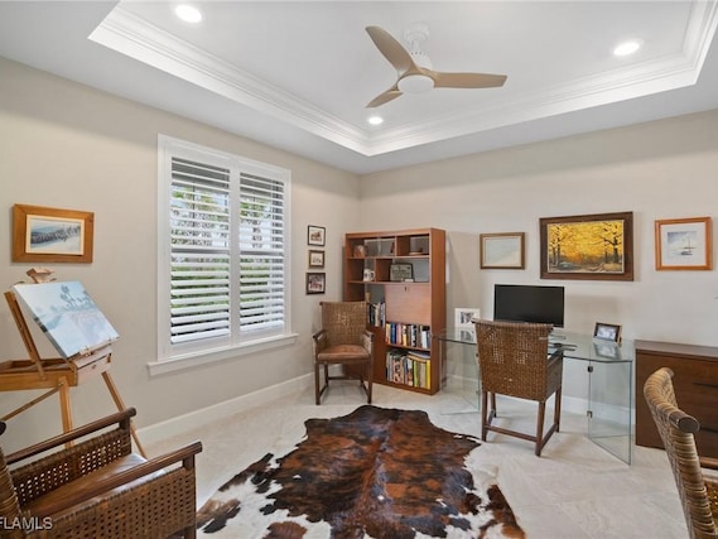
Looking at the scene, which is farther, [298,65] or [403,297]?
[403,297]

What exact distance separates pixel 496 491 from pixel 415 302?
2.13 m

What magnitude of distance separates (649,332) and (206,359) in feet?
12.9

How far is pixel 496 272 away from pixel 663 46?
2245mm

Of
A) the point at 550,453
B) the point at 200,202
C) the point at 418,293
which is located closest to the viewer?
the point at 550,453

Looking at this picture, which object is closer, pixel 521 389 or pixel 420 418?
pixel 521 389

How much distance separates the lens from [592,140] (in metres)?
3.36

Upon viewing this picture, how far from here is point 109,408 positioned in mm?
2720

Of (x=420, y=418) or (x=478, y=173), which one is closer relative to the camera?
(x=420, y=418)

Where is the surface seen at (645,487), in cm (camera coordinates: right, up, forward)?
(180, -137, 218)

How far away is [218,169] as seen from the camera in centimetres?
340

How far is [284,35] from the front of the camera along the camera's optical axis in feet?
7.83

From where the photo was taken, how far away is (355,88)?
306 centimetres

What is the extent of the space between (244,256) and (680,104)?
3.99 m

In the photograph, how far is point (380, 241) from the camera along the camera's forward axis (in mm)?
4521

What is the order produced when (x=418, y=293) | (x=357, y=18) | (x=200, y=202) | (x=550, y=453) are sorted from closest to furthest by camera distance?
(x=357, y=18) < (x=550, y=453) < (x=200, y=202) < (x=418, y=293)

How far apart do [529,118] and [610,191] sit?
1041mm

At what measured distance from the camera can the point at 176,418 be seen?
3046 millimetres

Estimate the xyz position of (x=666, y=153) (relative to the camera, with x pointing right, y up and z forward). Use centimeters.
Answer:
(268, 101, 302)

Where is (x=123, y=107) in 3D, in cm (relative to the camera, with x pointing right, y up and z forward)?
(-180, 124, 279)

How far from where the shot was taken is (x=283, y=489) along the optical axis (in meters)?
2.24

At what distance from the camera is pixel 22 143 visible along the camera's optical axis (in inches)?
92.2

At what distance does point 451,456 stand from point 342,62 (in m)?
3.03
